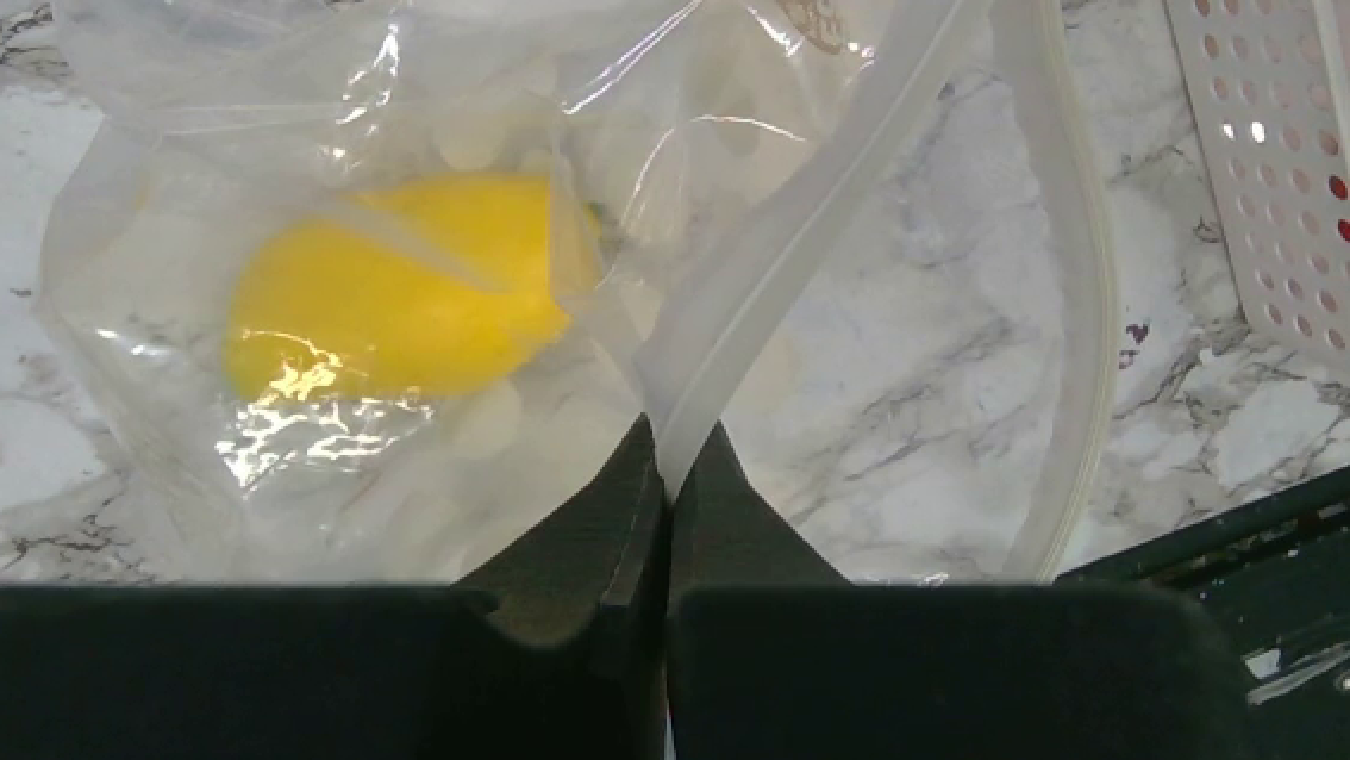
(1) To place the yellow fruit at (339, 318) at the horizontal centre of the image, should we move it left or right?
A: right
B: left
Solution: A
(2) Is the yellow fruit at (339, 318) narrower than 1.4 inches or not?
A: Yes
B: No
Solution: B
